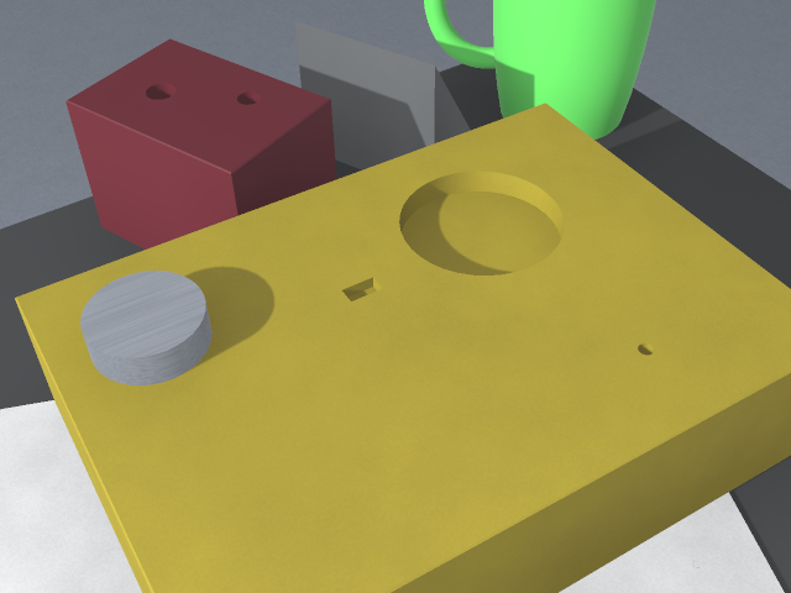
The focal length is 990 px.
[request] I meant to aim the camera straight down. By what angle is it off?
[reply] approx. 46 deg
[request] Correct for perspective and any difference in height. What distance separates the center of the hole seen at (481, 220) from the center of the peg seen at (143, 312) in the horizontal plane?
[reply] approx. 114 millimeters
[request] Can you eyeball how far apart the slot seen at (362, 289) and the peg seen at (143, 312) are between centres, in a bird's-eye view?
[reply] approx. 65 millimeters
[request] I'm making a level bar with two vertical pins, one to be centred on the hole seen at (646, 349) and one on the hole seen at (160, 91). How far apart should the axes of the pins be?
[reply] approx. 205 millimeters
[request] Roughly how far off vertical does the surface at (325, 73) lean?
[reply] approx. 0 deg
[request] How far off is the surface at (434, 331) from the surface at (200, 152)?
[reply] approx. 112 millimeters
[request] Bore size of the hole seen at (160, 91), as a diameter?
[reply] approx. 11 millimeters
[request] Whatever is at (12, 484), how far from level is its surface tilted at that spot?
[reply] approx. 0 deg
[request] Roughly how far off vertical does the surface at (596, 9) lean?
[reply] approx. 1 deg
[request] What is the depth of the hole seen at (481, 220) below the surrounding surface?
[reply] approx. 9 millimeters
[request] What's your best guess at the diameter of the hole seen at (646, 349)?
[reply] approx. 5 millimeters
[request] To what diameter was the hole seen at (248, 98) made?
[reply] approx. 9 millimeters
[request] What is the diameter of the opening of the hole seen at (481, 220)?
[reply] approx. 55 millimeters
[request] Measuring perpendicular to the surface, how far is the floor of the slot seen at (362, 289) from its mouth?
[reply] approx. 4 millimeters
